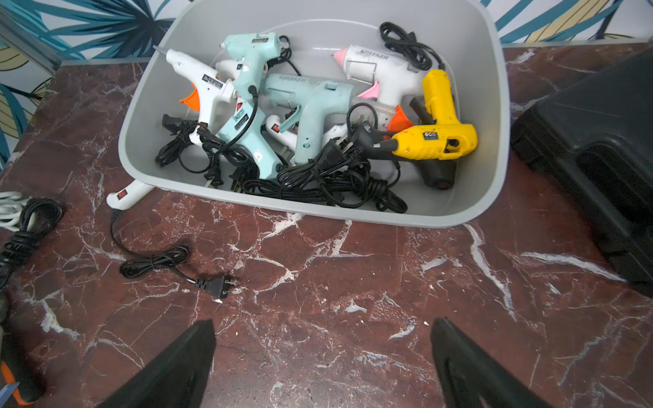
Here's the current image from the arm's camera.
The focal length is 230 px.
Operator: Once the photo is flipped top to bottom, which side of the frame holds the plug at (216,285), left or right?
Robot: left
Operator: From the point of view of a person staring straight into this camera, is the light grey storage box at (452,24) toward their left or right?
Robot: left
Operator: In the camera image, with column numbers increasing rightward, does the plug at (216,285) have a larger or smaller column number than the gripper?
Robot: smaller
